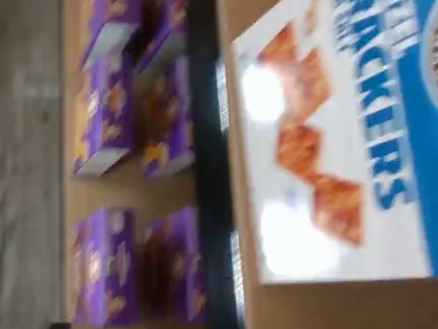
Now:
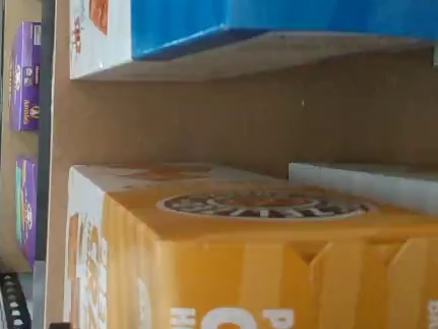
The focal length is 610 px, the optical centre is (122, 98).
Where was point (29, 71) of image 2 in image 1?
[110, 259]
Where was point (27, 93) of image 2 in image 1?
[109, 283]
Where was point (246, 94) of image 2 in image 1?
[424, 284]
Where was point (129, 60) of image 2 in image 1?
[421, 276]
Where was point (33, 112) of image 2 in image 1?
[114, 303]
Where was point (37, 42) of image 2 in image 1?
[115, 230]
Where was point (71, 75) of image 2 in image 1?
[265, 279]
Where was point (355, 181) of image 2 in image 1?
out of view
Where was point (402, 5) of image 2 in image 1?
out of view
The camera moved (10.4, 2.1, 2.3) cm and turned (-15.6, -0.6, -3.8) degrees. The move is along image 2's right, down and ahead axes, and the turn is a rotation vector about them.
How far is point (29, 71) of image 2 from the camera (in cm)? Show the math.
Match in image 1: (110, 259)
Lens distortion: small
Without the rotation = (110, 259) rotated by (15.6, 0.6, 3.8) degrees = (112, 89)
Parallax in x = 112 - 29 = 83 px
Pixels from centre = 112 - 122 = -10 px
Depth = (focal length × move right - pixels from centre × move ahead) / parallax = (610 × 10.4 - (-10) × 2.3) / 83 = (6344 - (-23)) / 83 = 6367 / 83 = 76.7 cm
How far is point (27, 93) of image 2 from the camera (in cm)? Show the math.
Match in image 1: (109, 283)
Lens distortion: small
Without the rotation = (109, 283) rotated by (15.6, 0.6, 3.8) degrees = (110, 111)
Parallax in x = 110 - 27 = 83 px
Pixels from centre = 110 - 122 = -12 px
Depth = (focal length × move right - pixels from centre × move ahead) / parallax = (610 × 10.4 - (-12) × 2.3) / 83 = (6344 - (-27.6)) / 83 = 6371.6 / 83 = 76.8 cm
